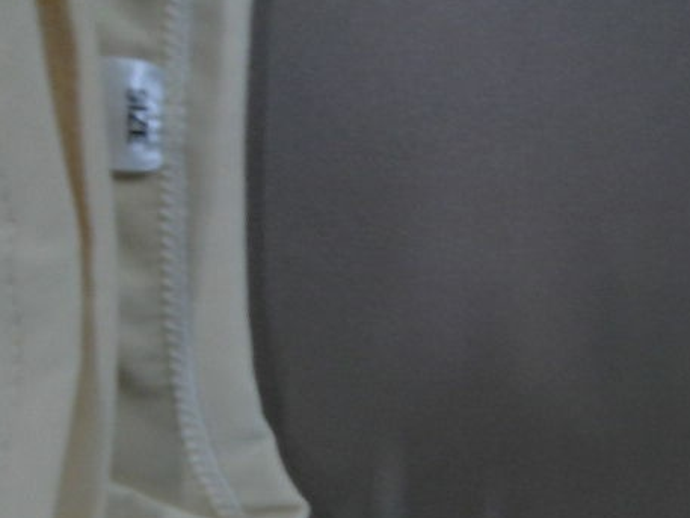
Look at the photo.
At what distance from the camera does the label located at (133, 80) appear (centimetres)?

About 13.1 centimetres

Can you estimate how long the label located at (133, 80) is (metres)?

About 0.021 metres

